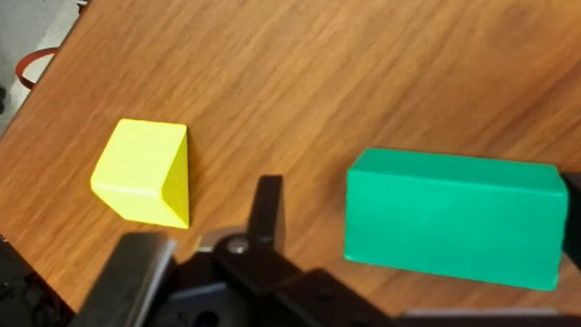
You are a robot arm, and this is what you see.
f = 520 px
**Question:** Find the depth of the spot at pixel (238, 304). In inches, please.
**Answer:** Close to 4in.

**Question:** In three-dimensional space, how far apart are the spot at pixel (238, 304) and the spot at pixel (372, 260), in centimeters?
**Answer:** About 7cm apart.

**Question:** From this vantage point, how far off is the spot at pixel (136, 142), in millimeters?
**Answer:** Approximately 211mm.

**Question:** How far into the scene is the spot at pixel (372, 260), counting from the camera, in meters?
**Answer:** 0.17m or so.

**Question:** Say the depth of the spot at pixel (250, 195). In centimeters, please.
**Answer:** 21cm.

